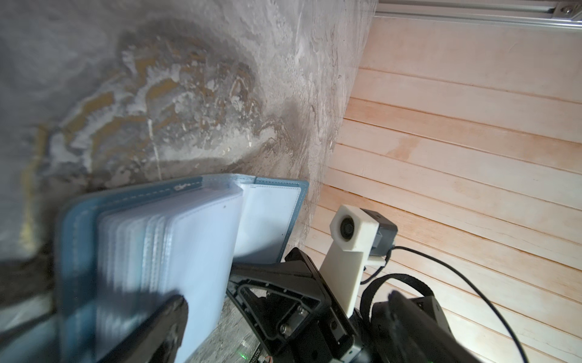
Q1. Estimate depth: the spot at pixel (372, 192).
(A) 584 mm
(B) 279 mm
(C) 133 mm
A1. (A) 584 mm

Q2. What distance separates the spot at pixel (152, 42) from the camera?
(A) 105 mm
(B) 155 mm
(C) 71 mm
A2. (C) 71 mm

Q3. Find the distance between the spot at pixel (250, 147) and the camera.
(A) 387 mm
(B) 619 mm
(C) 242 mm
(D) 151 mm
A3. (D) 151 mm

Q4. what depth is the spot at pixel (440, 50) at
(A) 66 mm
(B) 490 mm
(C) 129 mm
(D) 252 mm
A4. (B) 490 mm

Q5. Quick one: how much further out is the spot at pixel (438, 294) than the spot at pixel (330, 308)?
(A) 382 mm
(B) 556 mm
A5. (A) 382 mm

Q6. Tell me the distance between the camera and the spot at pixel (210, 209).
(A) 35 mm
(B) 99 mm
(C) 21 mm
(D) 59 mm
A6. (B) 99 mm

